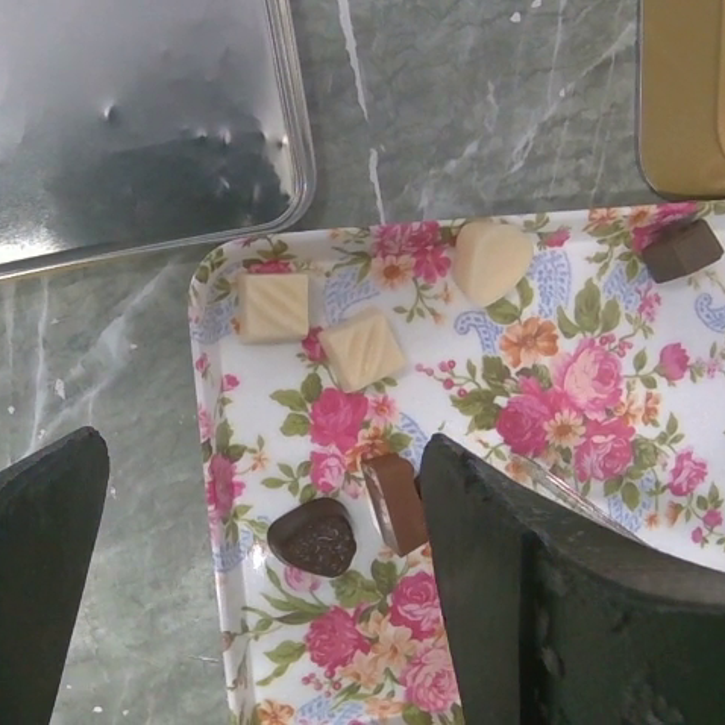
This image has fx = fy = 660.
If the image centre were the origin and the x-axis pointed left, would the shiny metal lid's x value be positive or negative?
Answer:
Positive.
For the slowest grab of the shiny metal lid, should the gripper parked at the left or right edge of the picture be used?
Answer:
Right.
